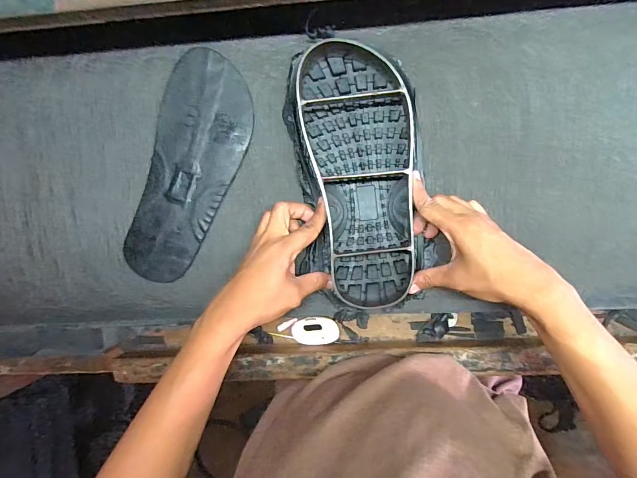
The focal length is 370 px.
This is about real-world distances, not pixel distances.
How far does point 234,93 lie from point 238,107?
15mm

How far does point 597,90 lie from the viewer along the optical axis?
0.382 metres

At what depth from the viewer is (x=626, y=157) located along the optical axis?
15.12 inches

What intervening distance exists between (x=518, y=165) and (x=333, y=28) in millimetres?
255

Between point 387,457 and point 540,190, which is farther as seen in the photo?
point 540,190

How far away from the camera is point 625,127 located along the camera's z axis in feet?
1.254

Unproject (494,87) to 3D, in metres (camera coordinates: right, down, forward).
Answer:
(0.192, -0.166, 0.394)

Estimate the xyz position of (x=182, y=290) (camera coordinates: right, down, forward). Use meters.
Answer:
(-0.165, 0.063, 0.454)

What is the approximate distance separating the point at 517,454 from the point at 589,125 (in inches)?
13.75

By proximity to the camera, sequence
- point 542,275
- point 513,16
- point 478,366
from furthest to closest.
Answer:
point 478,366 > point 513,16 > point 542,275

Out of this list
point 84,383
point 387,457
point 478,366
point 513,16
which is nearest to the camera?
point 387,457

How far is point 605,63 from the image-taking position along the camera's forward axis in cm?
37.7

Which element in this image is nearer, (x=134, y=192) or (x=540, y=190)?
(x=540, y=190)

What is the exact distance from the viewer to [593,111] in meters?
0.386

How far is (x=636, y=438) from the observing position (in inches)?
11.69

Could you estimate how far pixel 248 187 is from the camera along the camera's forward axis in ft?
1.447

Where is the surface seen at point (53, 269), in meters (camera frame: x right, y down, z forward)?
(-0.327, 0.038, 0.465)

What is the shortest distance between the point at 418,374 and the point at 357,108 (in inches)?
12.04

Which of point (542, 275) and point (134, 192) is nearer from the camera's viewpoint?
point (542, 275)

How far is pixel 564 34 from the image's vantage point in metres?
0.382

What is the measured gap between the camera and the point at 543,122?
0.396 metres

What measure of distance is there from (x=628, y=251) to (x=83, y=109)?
649mm

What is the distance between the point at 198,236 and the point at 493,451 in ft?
1.258
